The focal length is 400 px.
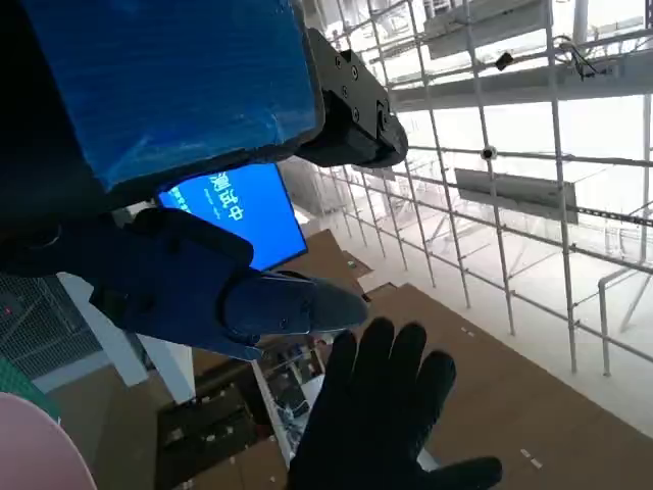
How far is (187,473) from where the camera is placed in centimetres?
247.0

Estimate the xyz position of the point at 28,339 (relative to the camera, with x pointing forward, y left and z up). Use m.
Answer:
(1.081, 0.811, -0.250)

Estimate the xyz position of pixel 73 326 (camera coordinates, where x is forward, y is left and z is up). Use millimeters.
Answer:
(1100, 697, -218)

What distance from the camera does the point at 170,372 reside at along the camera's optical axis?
1042mm

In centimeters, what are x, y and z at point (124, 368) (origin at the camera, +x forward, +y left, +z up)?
(102.5, 51.6, -31.0)

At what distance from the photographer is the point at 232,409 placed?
2.906 meters

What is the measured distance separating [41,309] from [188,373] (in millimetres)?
450

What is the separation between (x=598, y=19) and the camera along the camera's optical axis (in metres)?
2.185

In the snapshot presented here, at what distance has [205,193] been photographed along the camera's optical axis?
3.937 feet

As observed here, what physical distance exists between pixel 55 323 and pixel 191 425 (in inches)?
79.81

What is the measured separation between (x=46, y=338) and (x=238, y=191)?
0.668 m

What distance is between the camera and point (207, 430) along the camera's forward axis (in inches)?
108.72

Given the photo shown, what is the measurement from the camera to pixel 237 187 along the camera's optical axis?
4.046 feet

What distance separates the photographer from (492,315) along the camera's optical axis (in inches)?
139.12

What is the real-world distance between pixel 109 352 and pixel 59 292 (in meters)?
0.297

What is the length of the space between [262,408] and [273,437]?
0.295 meters

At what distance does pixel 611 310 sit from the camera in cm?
280.4

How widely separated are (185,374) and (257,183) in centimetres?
59.6
